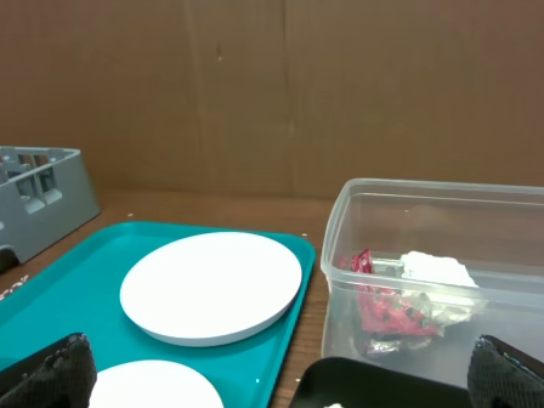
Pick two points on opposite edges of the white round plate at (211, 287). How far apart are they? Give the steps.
Real size ≈ 17.8 cm
Edge pixels: (123, 307), (300, 271)
Size in pixels = √((300 − 123)² + (307 − 271)²) = 181 px
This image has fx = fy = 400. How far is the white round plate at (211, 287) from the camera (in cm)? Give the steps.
Depth = focal length × real size ÷ size in pixels = 400 × 17.8 ÷ 181 = 39.3 cm
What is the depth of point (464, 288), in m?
0.25
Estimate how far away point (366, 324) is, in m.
0.28
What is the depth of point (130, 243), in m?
0.53
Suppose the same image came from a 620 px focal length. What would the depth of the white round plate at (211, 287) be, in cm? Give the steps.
Depth = focal length × real size ÷ size in pixels = 620 × 17.8 ÷ 181 = 61.0 cm
